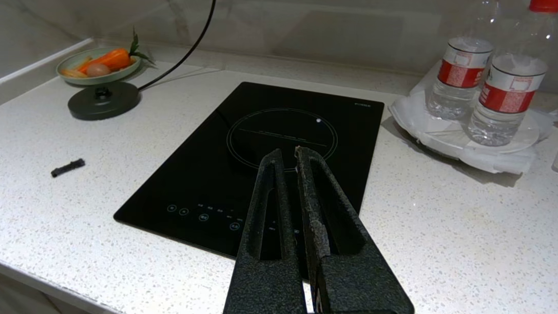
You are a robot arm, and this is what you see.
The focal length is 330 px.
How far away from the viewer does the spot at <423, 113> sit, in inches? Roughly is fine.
22 inches
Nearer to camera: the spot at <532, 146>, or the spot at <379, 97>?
the spot at <532, 146>
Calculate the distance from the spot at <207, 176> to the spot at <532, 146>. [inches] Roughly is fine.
19 inches
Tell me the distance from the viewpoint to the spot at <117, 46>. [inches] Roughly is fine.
34 inches
